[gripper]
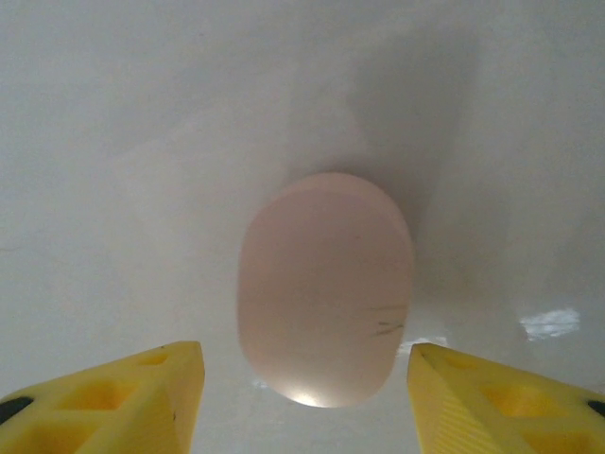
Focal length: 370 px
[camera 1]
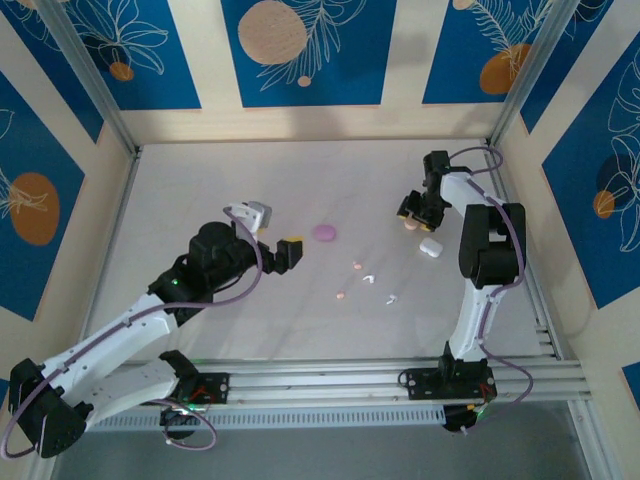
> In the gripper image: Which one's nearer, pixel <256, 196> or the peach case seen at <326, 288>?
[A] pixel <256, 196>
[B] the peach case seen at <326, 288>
[B]
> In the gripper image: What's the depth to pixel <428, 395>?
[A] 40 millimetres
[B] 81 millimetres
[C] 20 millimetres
[B]
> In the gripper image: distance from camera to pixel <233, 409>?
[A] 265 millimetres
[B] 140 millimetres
[B]
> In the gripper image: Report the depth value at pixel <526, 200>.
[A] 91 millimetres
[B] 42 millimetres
[A]
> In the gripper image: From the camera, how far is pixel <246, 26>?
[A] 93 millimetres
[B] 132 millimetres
[A]
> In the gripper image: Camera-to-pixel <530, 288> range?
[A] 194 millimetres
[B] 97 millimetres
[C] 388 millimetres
[B]
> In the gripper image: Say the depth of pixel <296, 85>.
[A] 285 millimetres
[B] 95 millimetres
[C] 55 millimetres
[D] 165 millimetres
[B]
